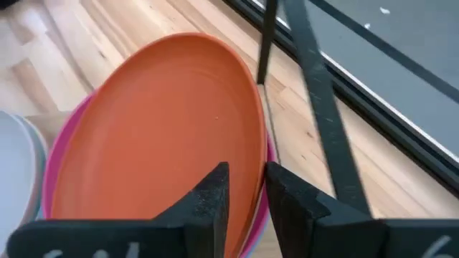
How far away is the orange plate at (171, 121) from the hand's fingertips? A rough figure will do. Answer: 91 millimetres.
